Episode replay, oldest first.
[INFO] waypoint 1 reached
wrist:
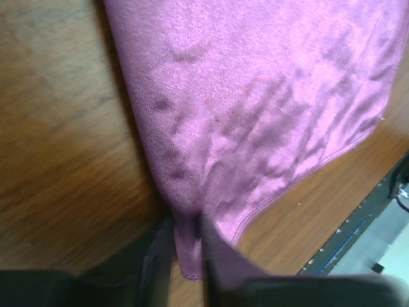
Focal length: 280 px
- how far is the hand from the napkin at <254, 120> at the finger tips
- 6.7cm.
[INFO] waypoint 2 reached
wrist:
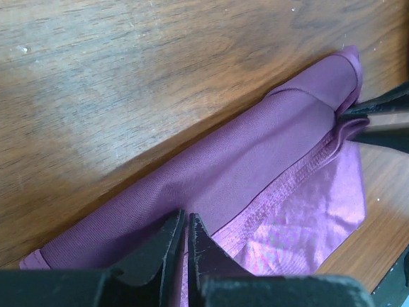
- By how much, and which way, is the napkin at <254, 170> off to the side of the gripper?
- 4.2cm right.
